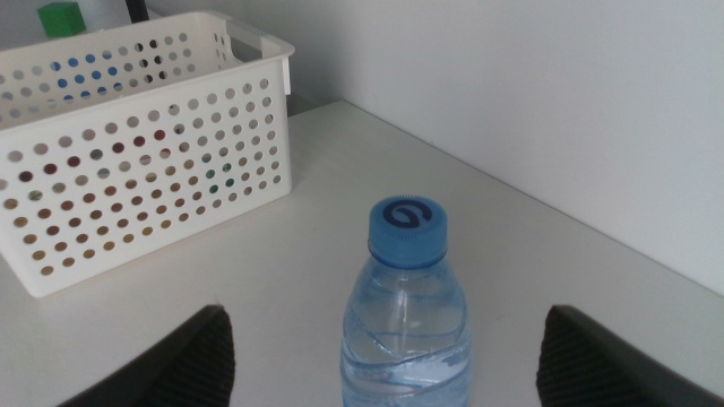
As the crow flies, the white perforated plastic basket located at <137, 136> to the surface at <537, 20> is 13.0 inches.
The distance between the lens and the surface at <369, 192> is 20.8 inches.
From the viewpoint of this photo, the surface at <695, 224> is 15.1 inches away.
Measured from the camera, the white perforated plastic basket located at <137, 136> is 15.1 inches away.
